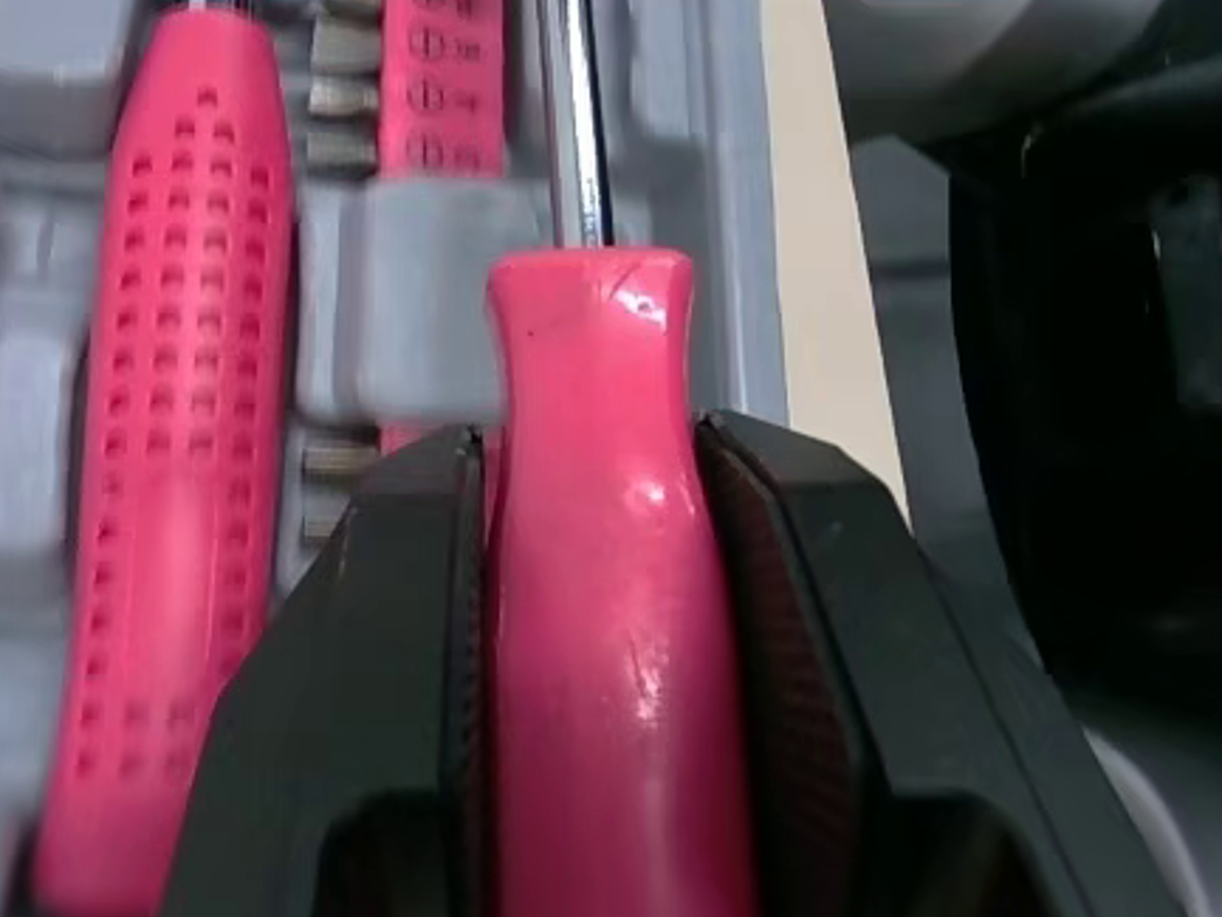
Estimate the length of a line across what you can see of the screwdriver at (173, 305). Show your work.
Real size ≈ 2.1 cm
Edge pixels: (97, 297), (285, 317)
Apparent size = sqrt((285 - 97)^2 + (317 - 297)^2) = 189 px
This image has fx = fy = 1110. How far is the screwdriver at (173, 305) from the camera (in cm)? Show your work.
Distance from the camera = focal length * real size / apparent size = 1110 * 2.1 / 189 = 12.3 cm
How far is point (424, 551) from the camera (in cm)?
7.4
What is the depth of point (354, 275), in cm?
13.6
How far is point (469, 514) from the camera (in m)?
0.08
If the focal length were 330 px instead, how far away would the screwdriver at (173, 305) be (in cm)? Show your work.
Distance from the camera = focal length * real size / apparent size = 330 * 2.1 / 189 = 3.7 cm
